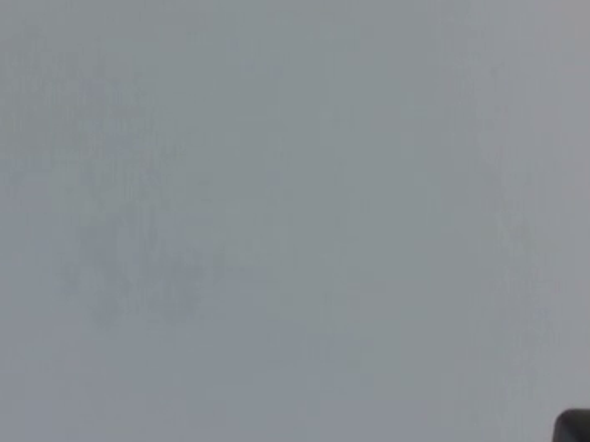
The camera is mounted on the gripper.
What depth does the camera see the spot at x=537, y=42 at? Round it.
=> 33 centimeters
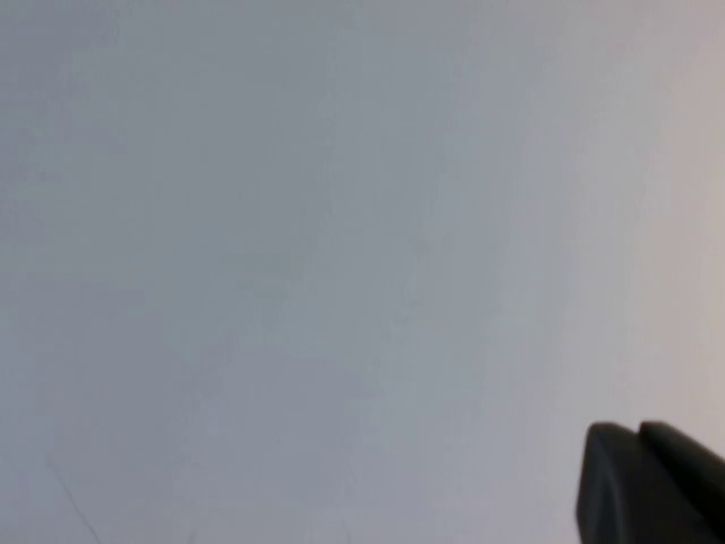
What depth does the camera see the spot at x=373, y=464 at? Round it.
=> 35 centimeters
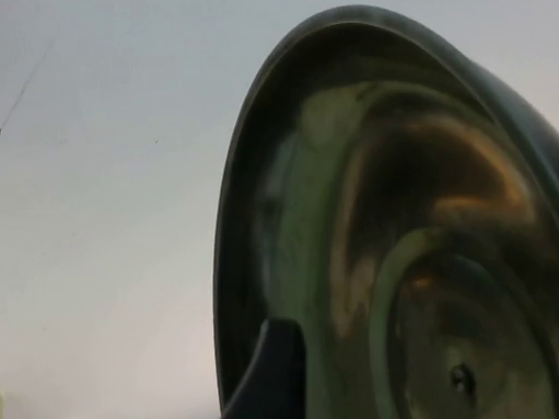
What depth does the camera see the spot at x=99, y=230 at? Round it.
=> 60 centimeters
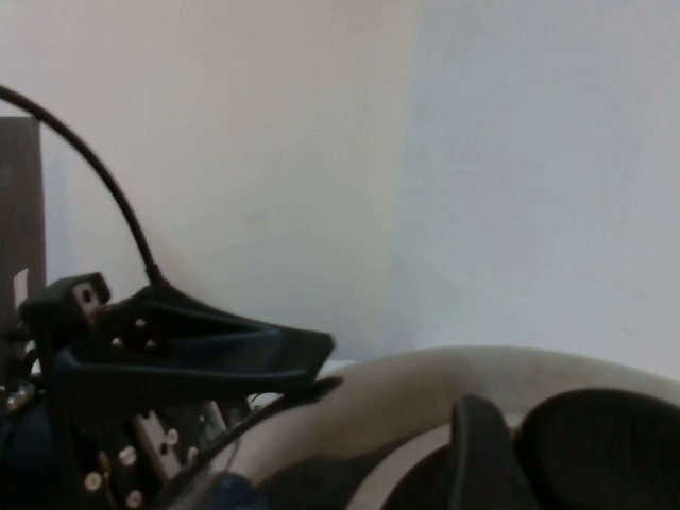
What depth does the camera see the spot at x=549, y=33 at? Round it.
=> 68 centimeters
